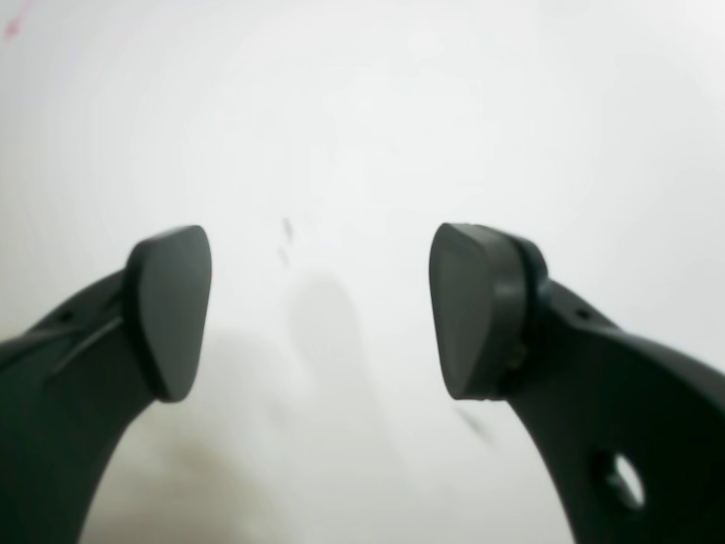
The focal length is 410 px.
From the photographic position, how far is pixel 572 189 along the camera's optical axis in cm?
21.2

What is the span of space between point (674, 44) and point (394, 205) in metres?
0.20

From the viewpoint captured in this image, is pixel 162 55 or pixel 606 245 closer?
pixel 606 245

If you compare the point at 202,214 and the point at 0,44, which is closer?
the point at 202,214

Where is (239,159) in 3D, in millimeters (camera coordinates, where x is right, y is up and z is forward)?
(-71, 65, 232)

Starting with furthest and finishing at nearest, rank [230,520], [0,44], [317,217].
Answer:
[0,44] → [317,217] → [230,520]

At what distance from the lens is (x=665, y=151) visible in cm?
21.9

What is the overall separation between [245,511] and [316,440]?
0.04 meters

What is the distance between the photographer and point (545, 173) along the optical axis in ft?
0.71

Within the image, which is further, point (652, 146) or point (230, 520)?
point (652, 146)

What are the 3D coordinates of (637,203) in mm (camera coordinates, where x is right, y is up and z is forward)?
(131, 33, 206)

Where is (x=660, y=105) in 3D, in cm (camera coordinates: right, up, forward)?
(16.0, 9.0, 23.3)

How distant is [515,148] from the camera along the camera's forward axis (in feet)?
0.74

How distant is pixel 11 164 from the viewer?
0.24m

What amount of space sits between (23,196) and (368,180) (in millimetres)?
203

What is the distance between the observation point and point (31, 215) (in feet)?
0.72

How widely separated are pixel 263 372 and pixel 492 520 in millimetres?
103

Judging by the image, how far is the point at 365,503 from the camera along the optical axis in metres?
0.15

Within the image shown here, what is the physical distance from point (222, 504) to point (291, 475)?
0.03 meters

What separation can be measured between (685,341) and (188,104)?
0.946ft

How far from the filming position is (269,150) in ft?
0.76

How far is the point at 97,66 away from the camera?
278 mm

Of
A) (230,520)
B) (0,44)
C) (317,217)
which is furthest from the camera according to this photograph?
(0,44)
